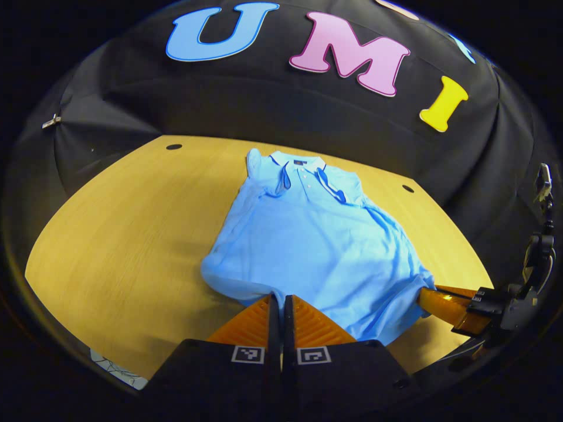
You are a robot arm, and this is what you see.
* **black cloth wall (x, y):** (261,111)
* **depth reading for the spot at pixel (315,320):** 9cm.
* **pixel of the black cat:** No black cat visible.
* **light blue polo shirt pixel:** (314,246)
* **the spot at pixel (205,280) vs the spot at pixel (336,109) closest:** The spot at pixel (205,280).
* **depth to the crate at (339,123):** Crate not visible.
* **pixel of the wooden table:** (132,234)
